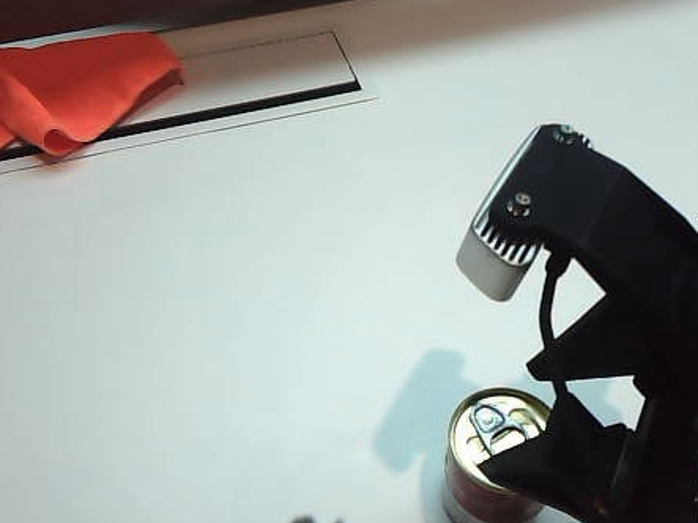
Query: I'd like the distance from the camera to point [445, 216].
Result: 0.522m or so.
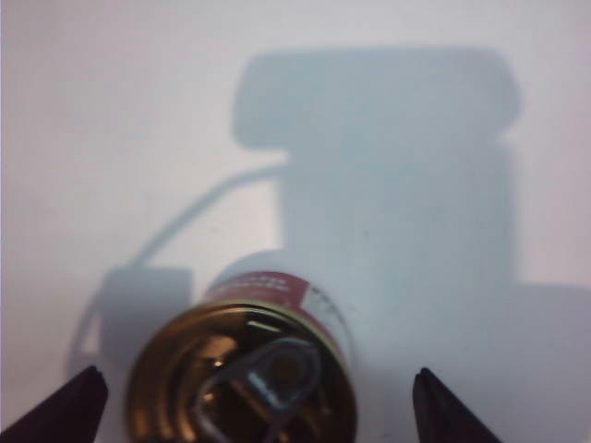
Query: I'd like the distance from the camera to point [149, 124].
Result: 0.133m or so.
